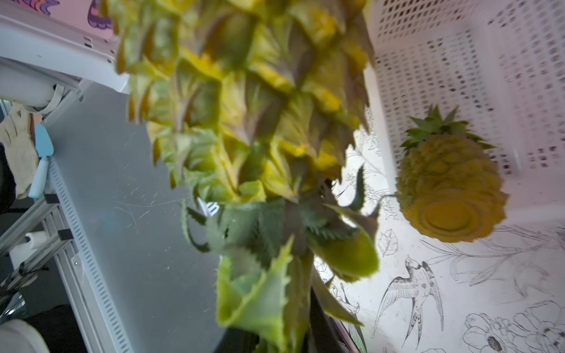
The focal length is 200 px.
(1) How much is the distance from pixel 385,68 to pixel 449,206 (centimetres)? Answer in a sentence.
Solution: From pixel 385,68 to pixel 449,206 it is 29.8cm.
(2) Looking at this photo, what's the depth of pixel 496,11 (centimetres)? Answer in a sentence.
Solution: The distance between the lens and pixel 496,11 is 33.3cm.
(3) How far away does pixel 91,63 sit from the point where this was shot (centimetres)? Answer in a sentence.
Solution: Pixel 91,63 has a depth from the camera of 28.9cm.
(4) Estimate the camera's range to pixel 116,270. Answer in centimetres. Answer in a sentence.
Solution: The z-distance from the camera to pixel 116,270 is 51.5cm.
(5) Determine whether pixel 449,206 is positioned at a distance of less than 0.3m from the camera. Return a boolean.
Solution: True
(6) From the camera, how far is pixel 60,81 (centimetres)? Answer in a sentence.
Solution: The z-distance from the camera to pixel 60,81 is 56.5cm.
